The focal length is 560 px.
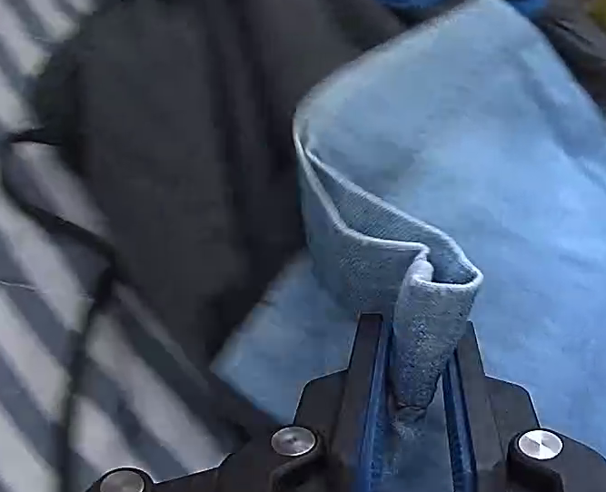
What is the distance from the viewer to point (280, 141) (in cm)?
13.6

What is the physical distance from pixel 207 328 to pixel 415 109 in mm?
88

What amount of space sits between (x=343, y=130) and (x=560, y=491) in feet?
0.33

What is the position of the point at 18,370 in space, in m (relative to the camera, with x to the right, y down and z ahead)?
(-0.069, 0.031, 0.119)

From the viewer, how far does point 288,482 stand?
7.0 cm

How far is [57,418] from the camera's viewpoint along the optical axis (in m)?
0.12

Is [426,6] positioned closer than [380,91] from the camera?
No

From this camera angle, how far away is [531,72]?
8.16 inches

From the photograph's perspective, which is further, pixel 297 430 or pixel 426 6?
pixel 426 6

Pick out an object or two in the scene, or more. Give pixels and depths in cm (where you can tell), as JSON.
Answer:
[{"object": "denim", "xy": [432, 312], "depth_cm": 9.7}, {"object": "black cord", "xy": [103, 279]}]

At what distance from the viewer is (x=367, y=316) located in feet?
0.36

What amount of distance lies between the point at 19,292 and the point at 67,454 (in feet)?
0.14

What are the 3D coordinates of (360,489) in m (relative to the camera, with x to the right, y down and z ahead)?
(0.006, 0.032, 0.068)

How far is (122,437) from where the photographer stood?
0.405 feet

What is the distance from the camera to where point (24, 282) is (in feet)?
0.44

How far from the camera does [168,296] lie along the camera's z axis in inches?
5.02

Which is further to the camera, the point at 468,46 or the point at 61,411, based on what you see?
the point at 468,46

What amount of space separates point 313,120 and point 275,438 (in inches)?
3.20
